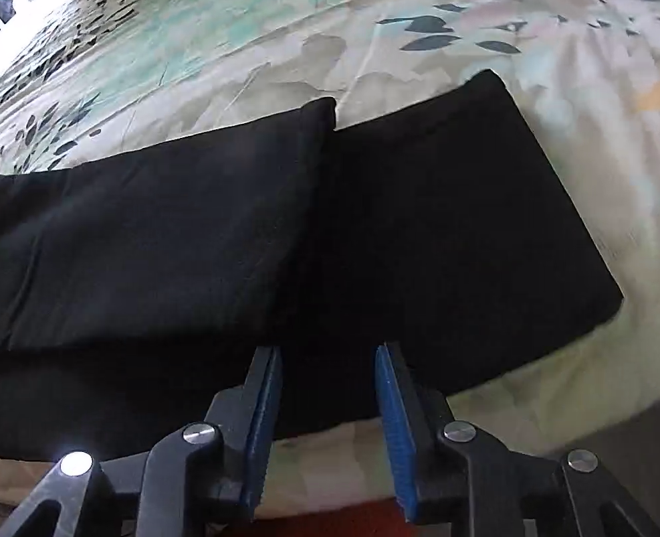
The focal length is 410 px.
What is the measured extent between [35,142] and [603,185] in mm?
525

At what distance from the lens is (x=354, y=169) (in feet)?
0.590

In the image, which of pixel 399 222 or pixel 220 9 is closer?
pixel 399 222

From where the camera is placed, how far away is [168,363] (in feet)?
0.523

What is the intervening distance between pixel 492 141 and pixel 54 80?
2.084ft

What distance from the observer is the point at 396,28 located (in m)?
0.243

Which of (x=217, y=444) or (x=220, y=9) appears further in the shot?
(x=220, y=9)

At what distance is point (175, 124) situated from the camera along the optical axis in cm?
26.4

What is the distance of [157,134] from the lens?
264 mm

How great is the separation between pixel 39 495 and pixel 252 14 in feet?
1.327

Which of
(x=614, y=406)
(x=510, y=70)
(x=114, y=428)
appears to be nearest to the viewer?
(x=614, y=406)

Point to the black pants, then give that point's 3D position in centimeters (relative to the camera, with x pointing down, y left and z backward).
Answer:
(453,225), at (-1.6, -4.6, -14.8)

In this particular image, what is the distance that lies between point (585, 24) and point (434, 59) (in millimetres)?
114

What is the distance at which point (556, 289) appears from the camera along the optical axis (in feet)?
0.386

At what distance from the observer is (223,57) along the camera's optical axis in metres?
0.299

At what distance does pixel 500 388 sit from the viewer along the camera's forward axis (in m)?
0.138

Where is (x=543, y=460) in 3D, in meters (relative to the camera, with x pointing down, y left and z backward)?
(0.041, -0.045, -0.072)

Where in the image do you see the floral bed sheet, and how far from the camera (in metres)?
[654,91], 0.153 metres

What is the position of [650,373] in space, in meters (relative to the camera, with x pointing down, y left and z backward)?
(0.043, -0.127, -0.123)
